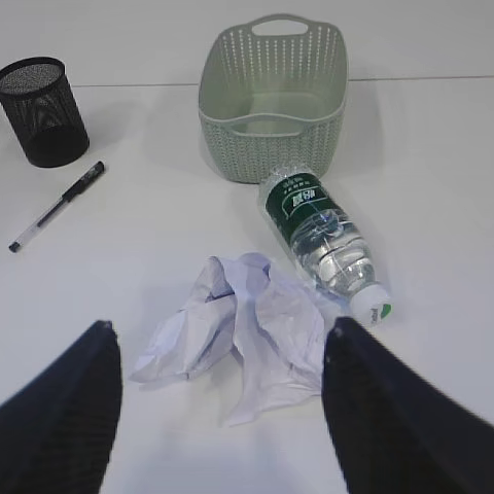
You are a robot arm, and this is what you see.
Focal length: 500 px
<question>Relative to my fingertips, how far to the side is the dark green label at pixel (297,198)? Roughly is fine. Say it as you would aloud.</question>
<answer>eight centimetres right</answer>
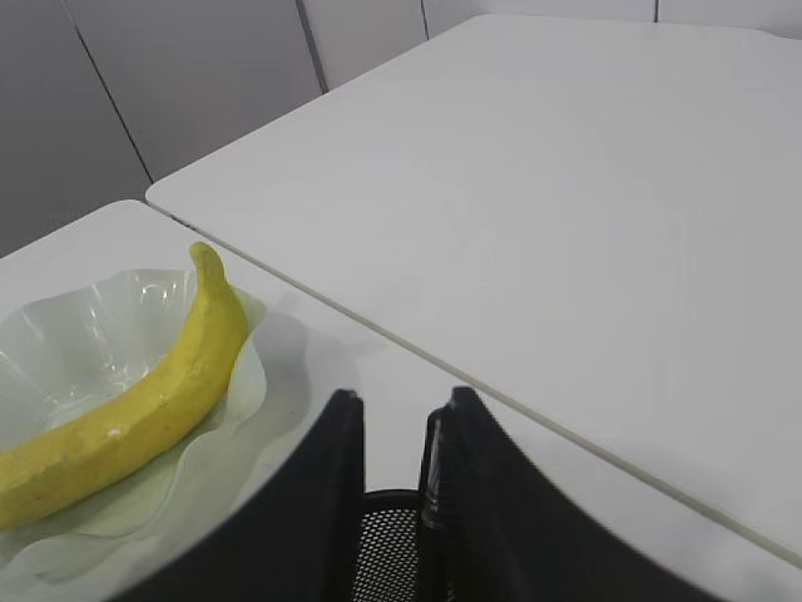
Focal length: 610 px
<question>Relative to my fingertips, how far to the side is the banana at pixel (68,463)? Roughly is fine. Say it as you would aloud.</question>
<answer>seventeen centimetres left</answer>
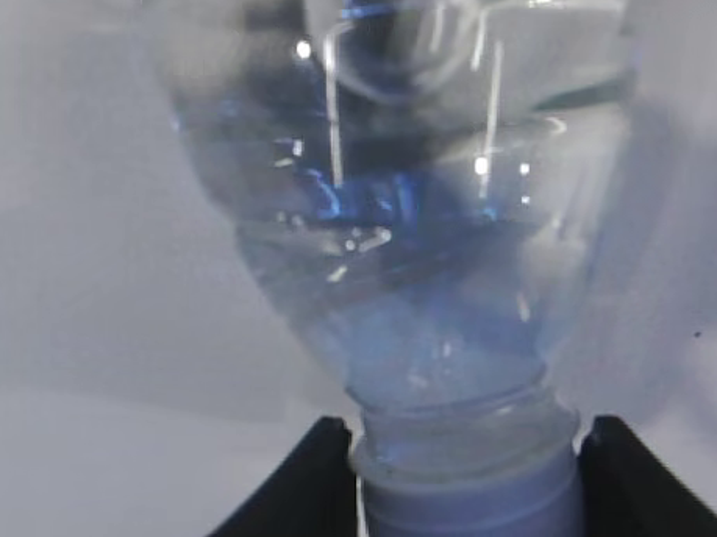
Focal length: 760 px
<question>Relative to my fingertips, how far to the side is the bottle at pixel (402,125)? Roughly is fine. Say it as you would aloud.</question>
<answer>one centimetre left</answer>
